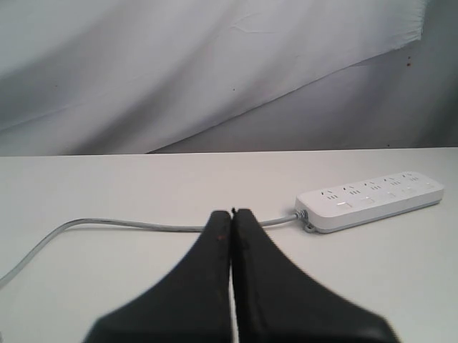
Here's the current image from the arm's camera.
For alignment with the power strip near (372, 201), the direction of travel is right.
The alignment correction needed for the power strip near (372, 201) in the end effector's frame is 208 mm right and 172 mm down.
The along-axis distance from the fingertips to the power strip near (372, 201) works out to 358 mm.
